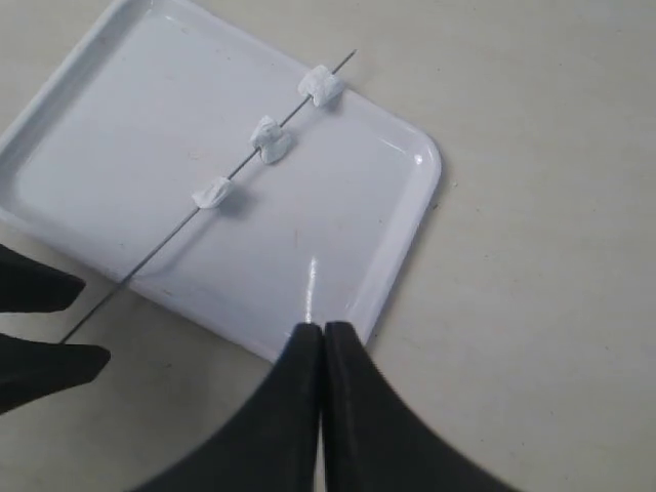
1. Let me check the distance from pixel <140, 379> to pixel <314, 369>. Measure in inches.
9.7 inches
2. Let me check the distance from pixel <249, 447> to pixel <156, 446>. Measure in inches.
10.4 inches
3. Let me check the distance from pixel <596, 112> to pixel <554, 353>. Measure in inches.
8.0 inches
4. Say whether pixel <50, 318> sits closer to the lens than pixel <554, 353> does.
yes
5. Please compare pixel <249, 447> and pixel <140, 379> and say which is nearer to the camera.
pixel <249, 447>
